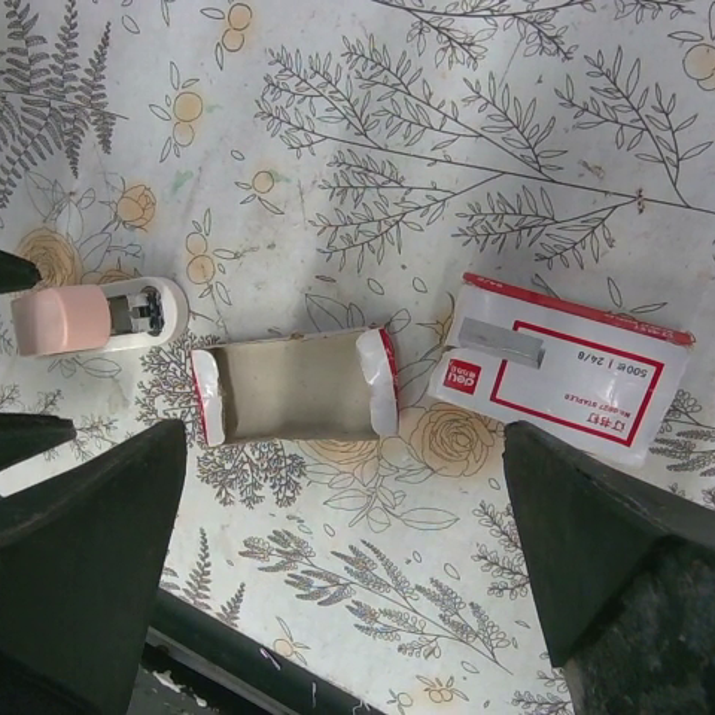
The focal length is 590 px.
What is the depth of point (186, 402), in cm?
23.7
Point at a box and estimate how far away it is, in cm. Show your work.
Location: (577, 371)
Opposite edges: (450, 330), (669, 403)
Size in the image = √((669 − 450)² + (403 − 330)²) = 231 px
Real size ≈ 6.5 cm
Depth = focal length × real size / size in the image = 590 × 6.5 / 231 = 16.6 cm
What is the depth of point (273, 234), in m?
0.213
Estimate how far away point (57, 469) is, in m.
0.267
